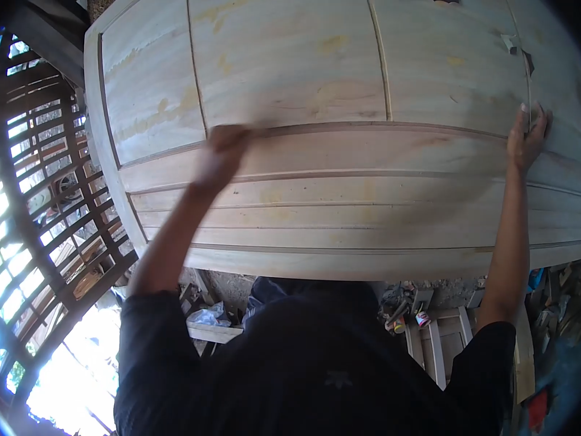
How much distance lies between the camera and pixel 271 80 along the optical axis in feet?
1.061

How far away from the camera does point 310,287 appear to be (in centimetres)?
49.9

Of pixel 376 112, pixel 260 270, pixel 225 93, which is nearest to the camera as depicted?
pixel 376 112

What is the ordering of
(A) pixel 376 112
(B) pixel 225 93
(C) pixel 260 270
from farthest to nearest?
(C) pixel 260 270
(B) pixel 225 93
(A) pixel 376 112

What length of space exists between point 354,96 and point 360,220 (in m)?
0.230

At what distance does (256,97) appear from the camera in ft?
1.128

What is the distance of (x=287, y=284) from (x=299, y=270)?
5.2 centimetres

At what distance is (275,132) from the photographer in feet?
1.206

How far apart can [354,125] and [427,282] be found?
1.562 m

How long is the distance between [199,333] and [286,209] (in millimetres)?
1566

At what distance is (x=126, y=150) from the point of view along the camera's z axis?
17.80 inches

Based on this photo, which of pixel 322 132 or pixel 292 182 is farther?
pixel 292 182

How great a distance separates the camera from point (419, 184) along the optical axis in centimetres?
35.1

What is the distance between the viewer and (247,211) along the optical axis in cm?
46.7

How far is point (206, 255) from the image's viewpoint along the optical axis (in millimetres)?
554

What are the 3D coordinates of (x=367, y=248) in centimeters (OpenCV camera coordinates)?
(16.2, 6.2, 44.7)

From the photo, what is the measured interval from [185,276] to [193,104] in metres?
2.007

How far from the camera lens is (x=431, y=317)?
57.41 inches

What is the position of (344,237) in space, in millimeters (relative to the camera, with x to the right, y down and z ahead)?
(110, 39, 446)

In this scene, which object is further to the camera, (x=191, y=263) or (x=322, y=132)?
(x=191, y=263)

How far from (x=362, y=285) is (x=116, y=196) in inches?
30.74

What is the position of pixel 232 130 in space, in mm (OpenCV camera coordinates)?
(-92, -141, 333)
